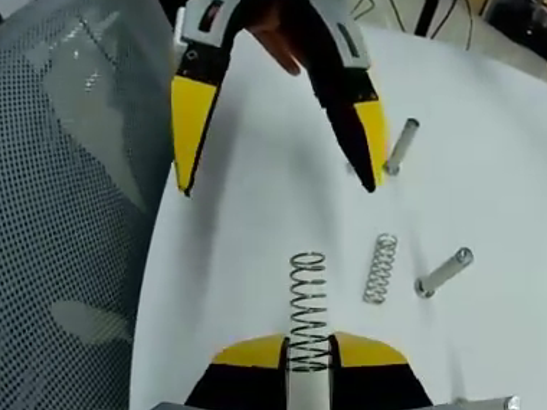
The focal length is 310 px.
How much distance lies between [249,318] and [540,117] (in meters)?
0.574

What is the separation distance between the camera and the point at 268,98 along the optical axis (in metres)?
0.313

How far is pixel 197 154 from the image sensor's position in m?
0.126

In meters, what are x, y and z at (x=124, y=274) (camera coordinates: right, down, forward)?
(-0.117, 0.053, 0.215)

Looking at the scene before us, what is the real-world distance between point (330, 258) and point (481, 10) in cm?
536.2

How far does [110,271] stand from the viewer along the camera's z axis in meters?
0.204

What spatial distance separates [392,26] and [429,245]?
9.259 ft

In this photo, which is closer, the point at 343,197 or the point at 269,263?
the point at 269,263

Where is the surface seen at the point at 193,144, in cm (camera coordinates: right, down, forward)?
(-3.3, -2.5, 12.2)

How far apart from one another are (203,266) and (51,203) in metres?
0.117

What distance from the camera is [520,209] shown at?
0.248m

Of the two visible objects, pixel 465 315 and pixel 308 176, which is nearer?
pixel 465 315

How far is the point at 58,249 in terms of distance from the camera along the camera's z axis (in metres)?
0.170

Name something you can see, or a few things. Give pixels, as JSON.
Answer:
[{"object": "spring", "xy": [308, 311]}]

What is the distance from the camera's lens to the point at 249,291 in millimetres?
196

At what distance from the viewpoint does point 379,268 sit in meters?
0.206

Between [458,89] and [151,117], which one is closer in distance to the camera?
[151,117]

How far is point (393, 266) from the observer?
0.689ft
